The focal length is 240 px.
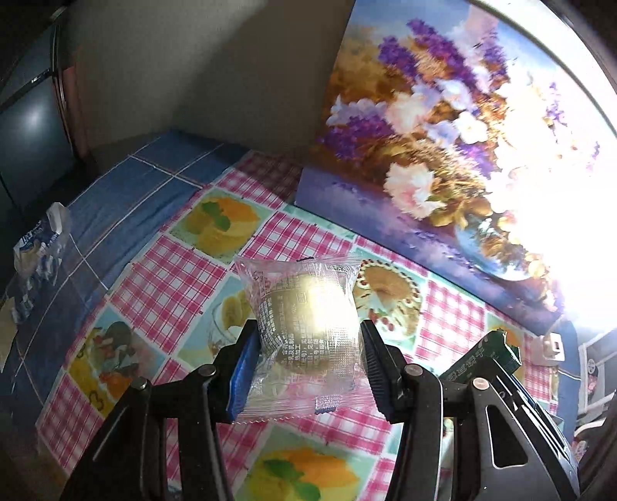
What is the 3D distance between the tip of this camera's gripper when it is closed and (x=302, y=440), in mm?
147

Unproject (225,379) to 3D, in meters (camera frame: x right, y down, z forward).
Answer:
(-0.028, 0.039, 0.071)

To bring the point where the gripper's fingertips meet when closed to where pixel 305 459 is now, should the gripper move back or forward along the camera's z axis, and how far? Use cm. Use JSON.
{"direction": "forward", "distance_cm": 4.2}

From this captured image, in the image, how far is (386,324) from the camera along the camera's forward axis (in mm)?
269

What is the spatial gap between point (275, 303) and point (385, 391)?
0.067 m

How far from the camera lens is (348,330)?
111 mm

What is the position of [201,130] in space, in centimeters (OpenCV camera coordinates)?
(-25.3, -32.0, 45.6)

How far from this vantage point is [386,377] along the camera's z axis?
0.072m

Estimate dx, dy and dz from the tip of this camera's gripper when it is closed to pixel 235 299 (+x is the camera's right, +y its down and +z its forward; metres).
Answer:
(-0.082, 0.005, 0.130)

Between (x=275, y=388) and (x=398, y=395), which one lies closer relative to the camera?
(x=398, y=395)

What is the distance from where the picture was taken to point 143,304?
0.770 feet

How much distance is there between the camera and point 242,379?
0.256ft

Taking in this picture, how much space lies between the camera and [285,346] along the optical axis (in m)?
0.102

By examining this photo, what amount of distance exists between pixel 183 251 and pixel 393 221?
0.949 feet

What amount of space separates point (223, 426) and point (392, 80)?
1.383 ft

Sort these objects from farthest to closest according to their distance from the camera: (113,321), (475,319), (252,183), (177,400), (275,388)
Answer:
1. (252,183)
2. (475,319)
3. (113,321)
4. (275,388)
5. (177,400)

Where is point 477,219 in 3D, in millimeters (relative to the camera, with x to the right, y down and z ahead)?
(231, -61, 256)

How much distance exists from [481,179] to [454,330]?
0.679 feet

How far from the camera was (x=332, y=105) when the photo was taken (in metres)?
0.253

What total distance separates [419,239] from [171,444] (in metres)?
0.397

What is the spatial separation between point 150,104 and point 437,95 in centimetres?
63.5

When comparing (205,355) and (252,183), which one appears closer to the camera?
(205,355)

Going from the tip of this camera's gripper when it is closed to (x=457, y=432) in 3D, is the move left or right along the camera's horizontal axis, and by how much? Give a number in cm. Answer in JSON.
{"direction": "right", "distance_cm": 5.1}

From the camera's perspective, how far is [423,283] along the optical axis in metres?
0.312

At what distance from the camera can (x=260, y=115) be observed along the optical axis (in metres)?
0.390

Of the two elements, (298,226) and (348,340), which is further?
(298,226)

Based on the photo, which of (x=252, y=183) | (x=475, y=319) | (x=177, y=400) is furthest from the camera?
(x=252, y=183)
